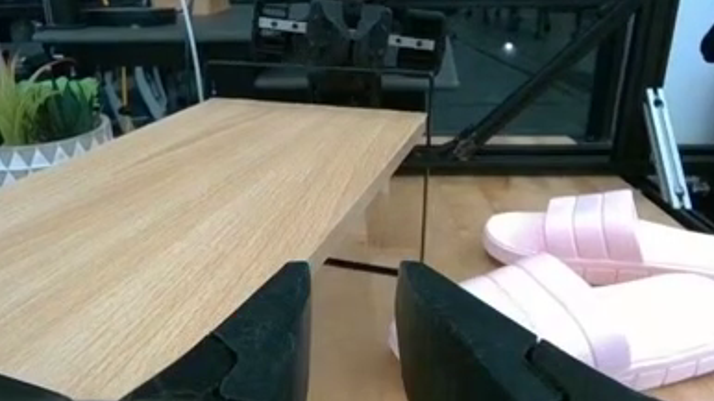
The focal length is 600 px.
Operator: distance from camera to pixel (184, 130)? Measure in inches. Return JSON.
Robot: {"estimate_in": 17.2}
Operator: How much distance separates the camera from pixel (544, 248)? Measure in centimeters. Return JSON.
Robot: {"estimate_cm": 54.4}
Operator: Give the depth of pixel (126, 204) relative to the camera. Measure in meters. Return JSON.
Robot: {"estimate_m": 0.305}
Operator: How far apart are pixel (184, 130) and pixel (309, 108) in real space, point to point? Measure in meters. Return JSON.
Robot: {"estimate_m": 0.112}
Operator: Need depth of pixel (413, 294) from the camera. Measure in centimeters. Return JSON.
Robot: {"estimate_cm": 9.1}
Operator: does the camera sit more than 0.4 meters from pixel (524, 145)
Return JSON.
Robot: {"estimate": true}
